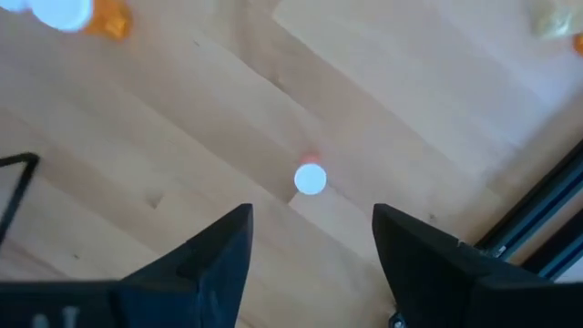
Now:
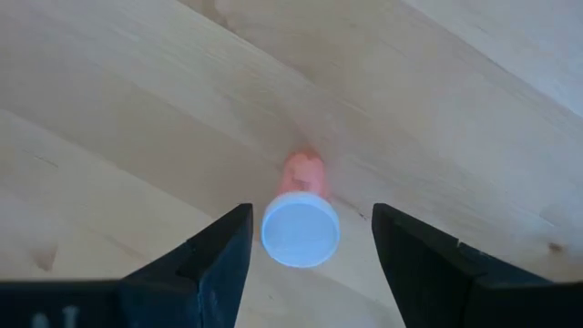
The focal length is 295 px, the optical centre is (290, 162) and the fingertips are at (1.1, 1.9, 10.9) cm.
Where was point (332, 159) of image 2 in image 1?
[325, 158]
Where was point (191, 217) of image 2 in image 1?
[246, 184]
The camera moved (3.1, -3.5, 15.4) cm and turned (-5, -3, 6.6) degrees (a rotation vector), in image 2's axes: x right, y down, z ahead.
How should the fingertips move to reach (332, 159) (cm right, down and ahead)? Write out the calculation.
Same point in image 1: (325, 158)
Lens distortion: small
With the camera's turn undone = (325, 158) rotated by (5, 3, -6.6) degrees = (339, 127)
Parallax in y = 127 - 159 = -32 px
Pixels from centre = 127 - 162 = -35 px
Depth = (focal length * move down - pixels from centre * move ahead) / parallax = (295 * (-3.5) - (-35) * 15.4) / (-32) = (-1032.5 - (-539)) / (-32) = -493.5 / (-32) = 15.4 cm
Right of the camera = (x - centre x) * depth / focal length = (332 - 290) * 15.4 / 295 = 2.2 cm
Down from the camera = (y - centre y) * depth / focal length = (159 - 162) * 15.4 / 295 = -0.2 cm
From the fingertips = (right, down, depth) - fingertips = (2.2, -0.2, 15.4) - (1.1, 1.9, 10.9) = (1.1, -2.1, 4.5) cm
Would closing now pinch that exact spot? no
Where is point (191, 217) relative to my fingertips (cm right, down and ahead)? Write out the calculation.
Same point in image 1: (246, 184)
Lens distortion: small
With the camera's turn undone = (246, 184) rotated by (5, 3, -6.6) degrees = (263, 162)
Parallax in x = 263 - 191 = 72 px
Pixels from centre = 263 - 290 = -27 px
Depth = (focal length * move right - pixels from centre * move ahead) / parallax = (295 * 3.1 - (-27) * 15.4) / 72 = (914.5 - (-415.8)) / 72 = 1330.3 / 72 = 18.5 cm
Right of the camera = (x - centre x) * depth / focal length = (191 - 290) * 18.5 / 295 = -6.2 cm
Down from the camera = (y - centre y) * depth / focal length = (217 - 162) * 18.5 / 295 = 3.4 cm
From the fingertips = (right, down, depth) - fingertips = (-6.2, 3.4, 18.5) - (1.1, 1.9, 10.9) = (-7.3, 1.5, 7.6) cm
Would closing now pinch that exact spot? no
